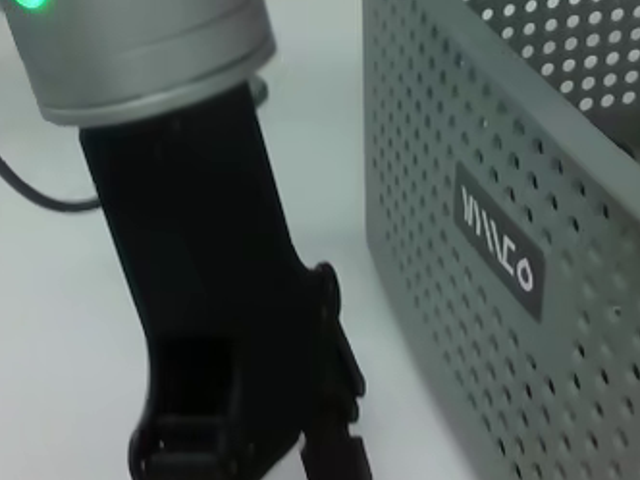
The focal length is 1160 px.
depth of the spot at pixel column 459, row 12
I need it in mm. Approximately 317 mm.
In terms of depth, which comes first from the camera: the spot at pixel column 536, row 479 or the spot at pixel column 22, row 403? The spot at pixel column 536, row 479.
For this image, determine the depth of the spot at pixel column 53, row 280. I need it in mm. Approximately 479 mm.
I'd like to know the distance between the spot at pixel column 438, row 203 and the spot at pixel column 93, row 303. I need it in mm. Approximately 167 mm.
